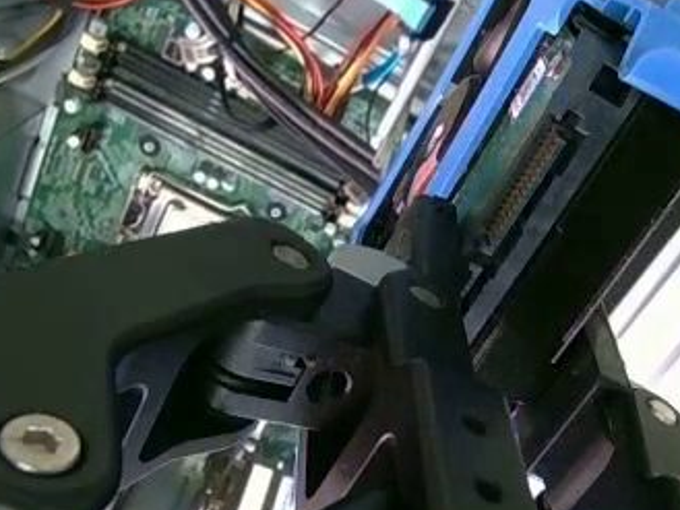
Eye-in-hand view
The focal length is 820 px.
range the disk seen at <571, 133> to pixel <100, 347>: 7.7 centimeters
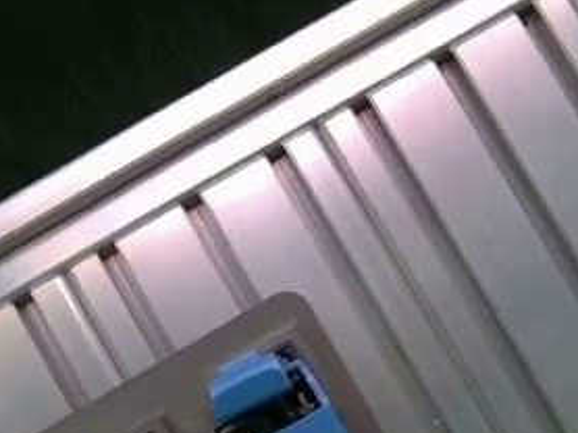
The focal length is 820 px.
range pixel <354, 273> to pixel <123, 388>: 10.3 centimeters
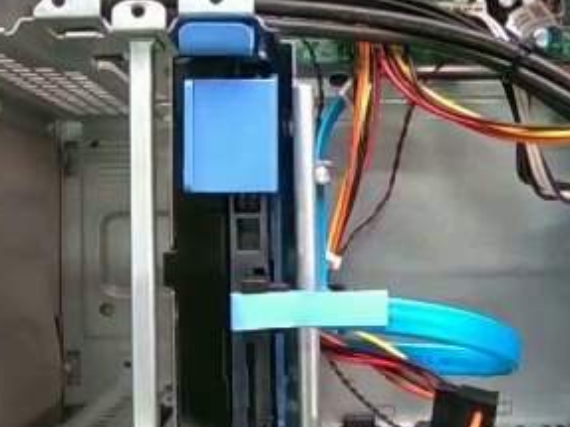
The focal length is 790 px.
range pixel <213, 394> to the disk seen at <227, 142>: 5.9 centimeters
